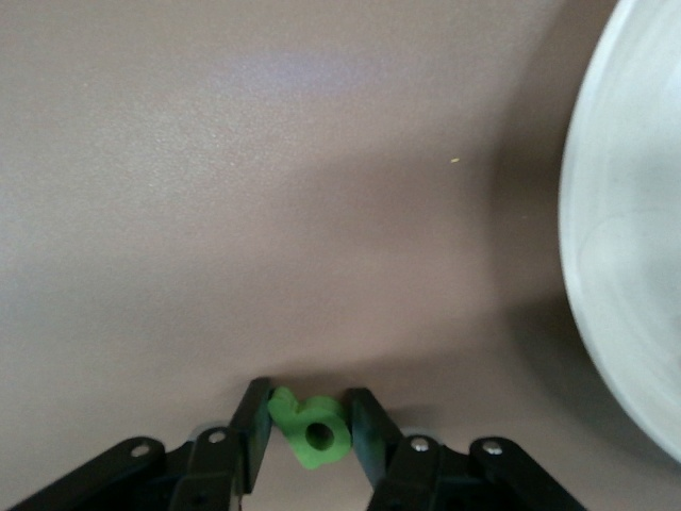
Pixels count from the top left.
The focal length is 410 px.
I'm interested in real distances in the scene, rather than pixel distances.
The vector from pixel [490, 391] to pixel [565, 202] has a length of 7.5cm.
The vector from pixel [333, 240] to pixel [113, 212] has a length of 8.0cm.
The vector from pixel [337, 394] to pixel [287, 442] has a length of 2.5cm.
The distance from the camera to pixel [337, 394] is 15.3cm.
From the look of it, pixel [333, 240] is 14.0cm from the camera.
